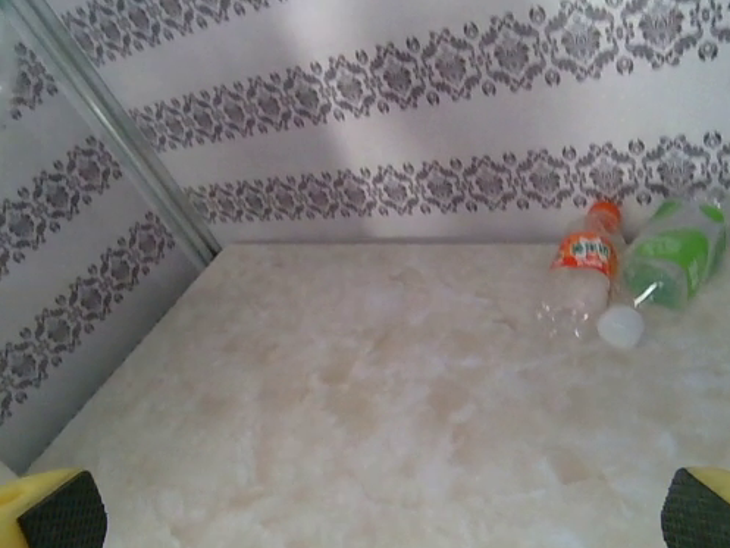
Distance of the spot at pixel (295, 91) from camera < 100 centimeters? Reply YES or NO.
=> YES
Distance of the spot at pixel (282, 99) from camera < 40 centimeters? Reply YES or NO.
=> NO
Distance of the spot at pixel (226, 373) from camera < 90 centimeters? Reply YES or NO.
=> YES
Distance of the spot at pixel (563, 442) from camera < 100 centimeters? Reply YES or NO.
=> YES
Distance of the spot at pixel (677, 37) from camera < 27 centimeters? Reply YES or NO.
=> NO
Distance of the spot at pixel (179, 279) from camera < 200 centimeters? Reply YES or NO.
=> YES
